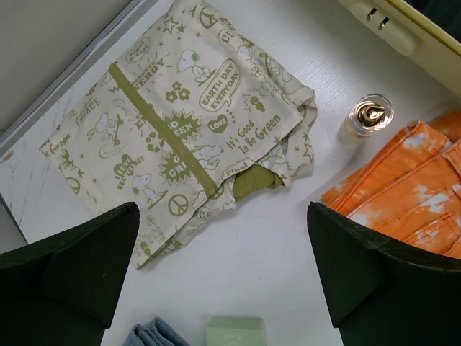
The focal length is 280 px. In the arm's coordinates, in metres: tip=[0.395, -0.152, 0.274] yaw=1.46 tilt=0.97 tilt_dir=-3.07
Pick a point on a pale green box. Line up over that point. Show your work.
Pale green box: pixel (225, 331)
Going straight down, the gripper lands at: (275, 197)
Error right in the picture: about -0.069 m
Error up in the picture: about -0.182 m
Picture right, in the arm's axes = (cos(yaw), sin(yaw)) = (cos(1.46), sin(1.46)) = (0.111, 0.994)
Picture up, in the arm's axes = (-sin(yaw), cos(yaw)) = (-0.994, 0.111)
Move = error right * picture right + error up * picture up = -0.069 * (0.111, 0.994) + (-0.182) * (-0.994, 0.111) = (0.173, -0.089) m
Target = tip + move = (0.395, -0.152) + (0.173, -0.089) = (0.568, -0.241) m
Length of the move = sqrt(0.173^2 + (-0.089)^2) = 0.195 m
Lined up before the move (within 0.02 m)? 0.195 >= 0.02, so no
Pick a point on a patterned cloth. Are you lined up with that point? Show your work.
Patterned cloth: pixel (196, 106)
Going straight down, the gripper lands at: (275, 197)
Error right in the picture: about -0.105 m
Error up in the picture: about 0.129 m
Picture right, in the arm's axes = (cos(yaw), sin(yaw)) = (cos(1.46), sin(1.46)) = (0.111, 0.994)
Picture up, in the arm's axes = (-sin(yaw), cos(yaw)) = (-0.994, 0.111)
Move = error right * picture right + error up * picture up = -0.105 * (0.111, 0.994) + 0.129 * (-0.994, 0.111) = (-0.140, -0.090) m
Target = tip + move = (0.395, -0.152) + (-0.140, -0.090) = (0.255, -0.242) m
Length of the move = sqrt((-0.140)^2 + (-0.090)^2) = 0.166 m
Lined up (within 0.02 m)? 0.166 >= 0.02, so no
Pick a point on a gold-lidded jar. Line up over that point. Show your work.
Gold-lidded jar: pixel (372, 114)
Going straight down, the gripper lands at: (275, 197)
Error right in the picture: about 0.105 m
Error up in the picture: about 0.080 m
Picture right, in the arm's axes = (cos(yaw), sin(yaw)) = (cos(1.46), sin(1.46)) = (0.111, 0.994)
Picture up, in the arm's axes = (-sin(yaw), cos(yaw)) = (-0.994, 0.111)
Move = error right * picture right + error up * picture up = 0.105 * (0.111, 0.994) + 0.080 * (-0.994, 0.111) = (-0.068, 0.113) m
Target = tip + move = (0.395, -0.152) + (-0.068, 0.113) = (0.327, -0.039) m
Length of the move = sqrt((-0.068)^2 + 0.113^2) = 0.132 m
Lined up before the move (within 0.02 m)? 0.132 >= 0.02, so no
